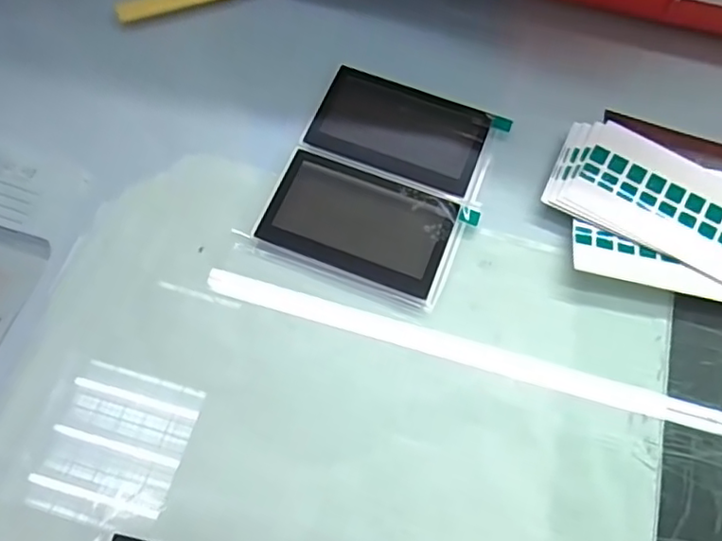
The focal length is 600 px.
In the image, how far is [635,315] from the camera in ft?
0.911

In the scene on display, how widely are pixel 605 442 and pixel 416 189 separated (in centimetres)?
14.1

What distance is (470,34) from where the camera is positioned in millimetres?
352

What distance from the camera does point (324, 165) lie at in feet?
0.979

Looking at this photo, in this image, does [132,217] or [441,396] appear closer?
[441,396]

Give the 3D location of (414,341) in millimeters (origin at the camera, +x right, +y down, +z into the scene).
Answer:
(24, 31, 262)

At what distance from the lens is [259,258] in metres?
0.281

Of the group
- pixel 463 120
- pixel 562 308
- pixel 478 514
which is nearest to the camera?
pixel 478 514

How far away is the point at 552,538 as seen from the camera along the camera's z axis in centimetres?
23.7

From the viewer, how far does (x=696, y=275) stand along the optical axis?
0.909ft

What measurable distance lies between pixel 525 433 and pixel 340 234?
0.121m

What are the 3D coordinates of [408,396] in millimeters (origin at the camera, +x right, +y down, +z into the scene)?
(20, 53, 254)

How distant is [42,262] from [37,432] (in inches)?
3.06

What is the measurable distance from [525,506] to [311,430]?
3.59 inches

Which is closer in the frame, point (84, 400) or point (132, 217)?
point (84, 400)

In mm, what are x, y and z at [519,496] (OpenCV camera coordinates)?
(64, 91, 243)

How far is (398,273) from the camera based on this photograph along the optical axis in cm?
27.7

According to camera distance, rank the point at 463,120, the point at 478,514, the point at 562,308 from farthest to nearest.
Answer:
1. the point at 463,120
2. the point at 562,308
3. the point at 478,514

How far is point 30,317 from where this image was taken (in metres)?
0.266

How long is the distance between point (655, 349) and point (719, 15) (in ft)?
0.636

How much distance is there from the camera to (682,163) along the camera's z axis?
11.97 inches

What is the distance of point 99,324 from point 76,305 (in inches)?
0.57

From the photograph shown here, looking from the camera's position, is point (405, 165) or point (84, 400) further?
point (405, 165)
